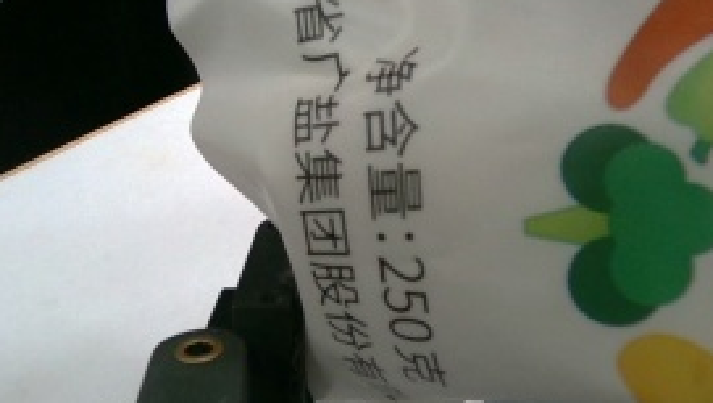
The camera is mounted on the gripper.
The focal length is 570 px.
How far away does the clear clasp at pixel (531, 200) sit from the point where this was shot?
Clear clasp not found

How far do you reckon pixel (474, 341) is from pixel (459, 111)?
27 millimeters

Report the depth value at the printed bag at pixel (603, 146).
58 millimeters

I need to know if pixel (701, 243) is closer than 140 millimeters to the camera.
Yes

